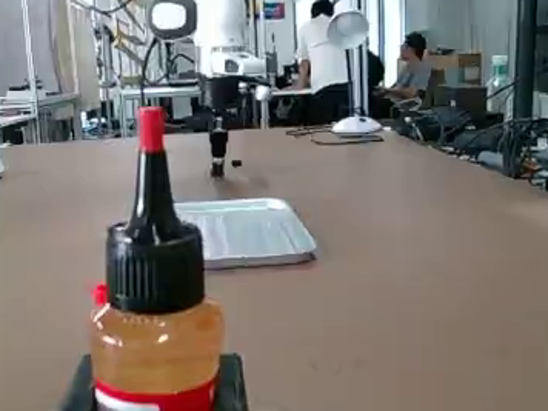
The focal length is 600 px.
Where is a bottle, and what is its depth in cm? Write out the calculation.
Location: (156, 345)
Opposite edges: (93, 322), (222, 322)
Span in pixels = 222 - 93 = 129 px
True span ≈ 2.8 cm
Depth = focal length × true span / span in pixels = 600 × 2.8 / 129 = 13.0 cm
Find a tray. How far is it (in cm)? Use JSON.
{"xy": [248, 233], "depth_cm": 71.3}
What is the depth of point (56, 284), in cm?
60.2
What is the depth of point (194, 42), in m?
1.036
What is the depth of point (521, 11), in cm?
138.2
